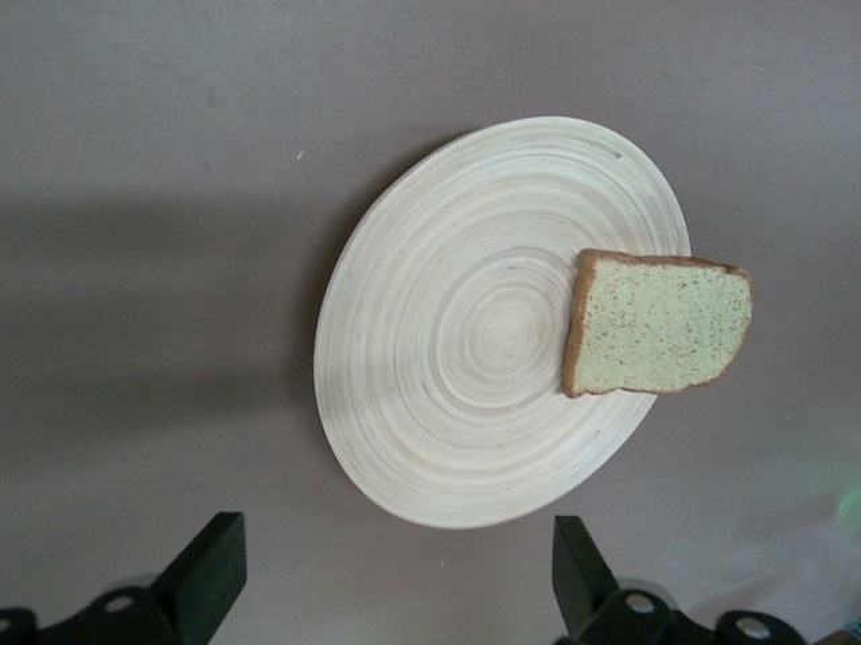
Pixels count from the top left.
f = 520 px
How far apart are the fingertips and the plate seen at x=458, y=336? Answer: 21.6 centimeters
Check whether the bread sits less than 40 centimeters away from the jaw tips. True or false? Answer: True
